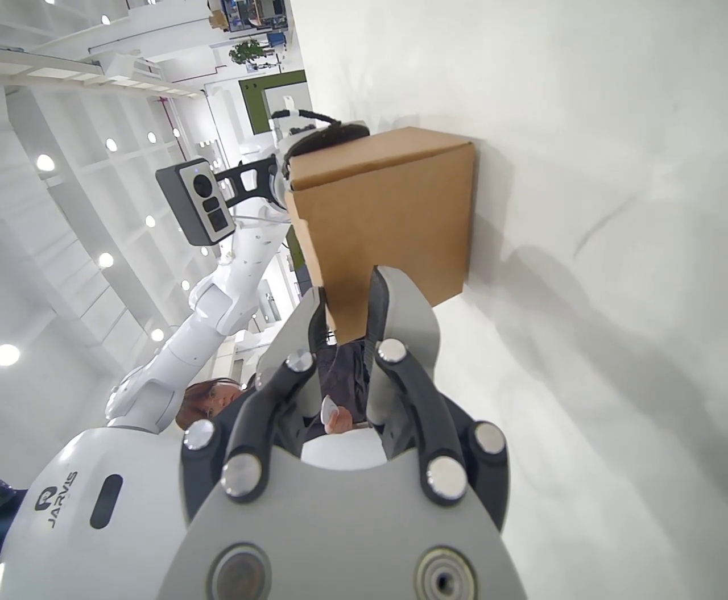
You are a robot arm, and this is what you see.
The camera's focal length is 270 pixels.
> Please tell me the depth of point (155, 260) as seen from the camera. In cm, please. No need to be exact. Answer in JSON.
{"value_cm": 552}
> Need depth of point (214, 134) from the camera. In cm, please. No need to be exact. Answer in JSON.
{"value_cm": 660}
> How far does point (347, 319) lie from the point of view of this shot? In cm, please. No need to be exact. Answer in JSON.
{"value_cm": 14}
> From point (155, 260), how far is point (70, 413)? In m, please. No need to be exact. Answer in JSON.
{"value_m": 3.11}
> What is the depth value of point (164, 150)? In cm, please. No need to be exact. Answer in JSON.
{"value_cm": 627}
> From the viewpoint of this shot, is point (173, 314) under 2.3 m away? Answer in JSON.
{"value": false}
